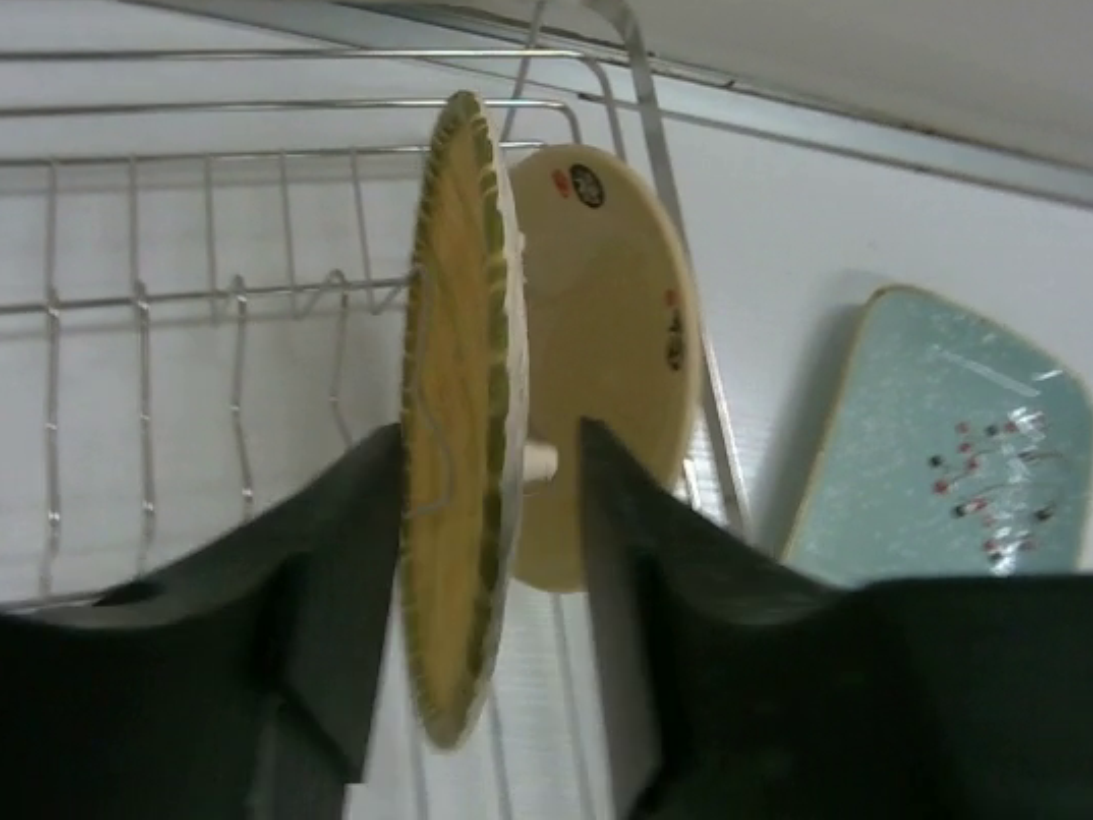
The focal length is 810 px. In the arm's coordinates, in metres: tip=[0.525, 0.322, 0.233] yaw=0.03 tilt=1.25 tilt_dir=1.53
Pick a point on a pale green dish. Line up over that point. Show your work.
Pale green dish: at (955, 458)
Where the gripper would land: (490, 441)
Error right in the picture ≈ 0.253 m
Error up in the picture ≈ 0.045 m (measured parallel to the ground, though from here the point appears below the landing spot)
Picture right, in the arm's axes = (cos(yaw), sin(yaw)) = (cos(0.03), sin(0.03)) = (1.000, 0.030)
Picture up, in the arm's axes = (-sin(yaw), cos(yaw)) = (-0.030, 1.000)
Move = error right · picture right + error up · picture up = 0.253 · (1.000, 0.030) + 0.045 · (-0.030, 1.000) = (0.252, 0.053) m
New position = tip + move = (0.525, 0.322) + (0.252, 0.053) = (0.777, 0.375) m
Distance to move = √(0.252² + 0.053²) = 0.258 m
Lined up already (within 0.02 m)? 0.258 ≥ 0.02, so no
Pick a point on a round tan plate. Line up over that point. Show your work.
Round tan plate: at (607, 275)
Where the gripper would land: (490, 441)
Error right in the picture ≈ 0.051 m
Error up in the picture ≈ 0.076 m
Picture right, in the arm's axes = (cos(yaw), sin(yaw)) = (cos(0.03), sin(0.03)) = (1.000, 0.030)
Picture up, in the arm's axes = (-sin(yaw), cos(yaw)) = (-0.030, 1.000)
Move = error right · picture right + error up · picture up = 0.051 · (1.000, 0.030) + 0.076 · (-0.030, 1.000) = (0.049, 0.078) m
New position = tip + move = (0.525, 0.322) + (0.049, 0.078) = (0.574, 0.400) m
Distance to move = √(0.049² + 0.078²) = 0.092 m
Lined up already (within 0.02 m)? 0.092 ≥ 0.02, so no
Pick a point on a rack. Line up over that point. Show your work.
Rack: at (11, 143)
Where the gripper would land: (490, 441)
Error right in the picture ≈ -0.181 m
Error up in the picture ≈ 0.169 m
Picture right, in the arm's axes = (cos(yaw), sin(yaw)) = (cos(0.03), sin(0.03)) = (1.000, 0.030)
Picture up, in the arm's axes = (-sin(yaw), cos(yaw)) = (-0.030, 1.000)
Move = error right · picture right + error up · picture up = -0.181 · (1.000, 0.030) + 0.169 · (-0.030, 1.000) = (-0.186, 0.164) m
New position = tip + move = (0.525, 0.322) + (-0.186, 0.164) = (0.339, 0.486) m
Distance to move = √((-0.186)² + 0.164²) = 0.248 m
Lined up already (within 0.02 m)? 0.248 ≥ 0.02, so no
